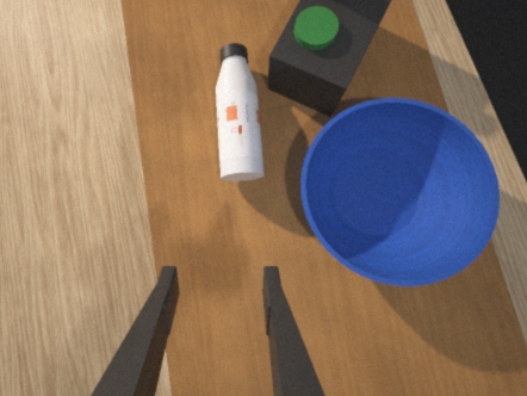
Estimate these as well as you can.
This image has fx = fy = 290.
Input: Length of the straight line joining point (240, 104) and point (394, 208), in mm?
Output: 183 mm
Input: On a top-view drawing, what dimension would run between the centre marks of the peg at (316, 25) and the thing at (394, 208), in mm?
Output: 157 mm
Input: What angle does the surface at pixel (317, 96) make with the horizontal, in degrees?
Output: 90°
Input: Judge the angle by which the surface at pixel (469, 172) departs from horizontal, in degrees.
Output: 64°
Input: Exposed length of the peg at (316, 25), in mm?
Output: 8 mm
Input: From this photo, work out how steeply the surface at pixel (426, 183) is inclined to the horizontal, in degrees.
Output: 38°
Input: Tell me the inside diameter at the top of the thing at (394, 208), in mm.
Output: 151 mm
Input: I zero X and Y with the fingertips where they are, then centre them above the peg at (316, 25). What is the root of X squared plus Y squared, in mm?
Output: 219 mm
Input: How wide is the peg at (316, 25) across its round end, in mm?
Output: 38 mm
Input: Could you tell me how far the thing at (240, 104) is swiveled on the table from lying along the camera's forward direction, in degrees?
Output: 5°
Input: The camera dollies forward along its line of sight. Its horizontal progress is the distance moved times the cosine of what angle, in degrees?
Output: 83°
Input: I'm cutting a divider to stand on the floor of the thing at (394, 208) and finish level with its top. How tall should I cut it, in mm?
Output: 49 mm
